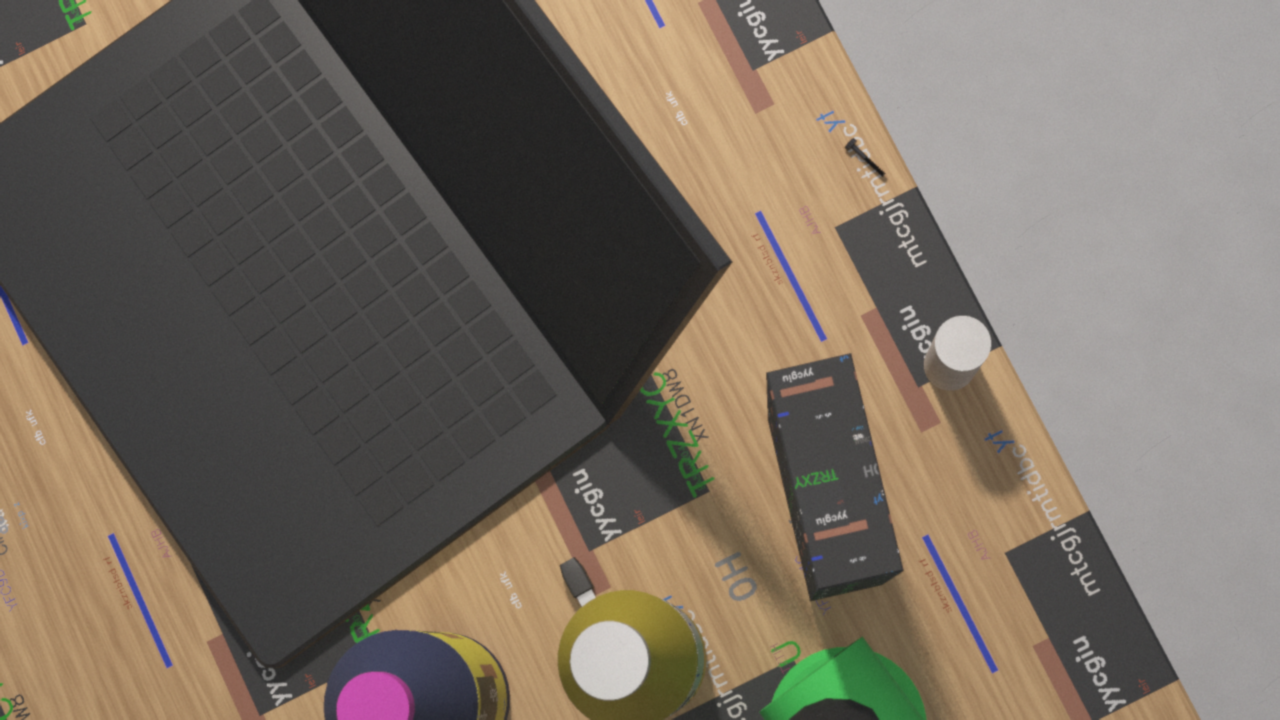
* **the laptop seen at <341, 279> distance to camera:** 1046 millimetres
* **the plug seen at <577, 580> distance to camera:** 1015 millimetres
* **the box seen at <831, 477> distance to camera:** 847 millimetres
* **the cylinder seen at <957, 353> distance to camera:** 958 millimetres
